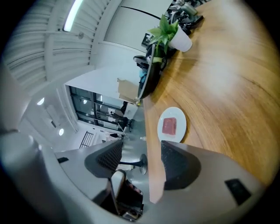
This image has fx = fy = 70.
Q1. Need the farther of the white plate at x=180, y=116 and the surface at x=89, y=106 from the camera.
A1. the surface at x=89, y=106

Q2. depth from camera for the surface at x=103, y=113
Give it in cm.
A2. approximately 437.7 centimeters

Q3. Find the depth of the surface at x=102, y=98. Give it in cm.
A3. approximately 373.5 centimeters

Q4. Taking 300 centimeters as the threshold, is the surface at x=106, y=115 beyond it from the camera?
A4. yes

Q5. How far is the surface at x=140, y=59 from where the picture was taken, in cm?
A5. approximately 39.2 centimeters

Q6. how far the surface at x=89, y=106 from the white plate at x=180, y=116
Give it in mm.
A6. approximately 5398 millimeters

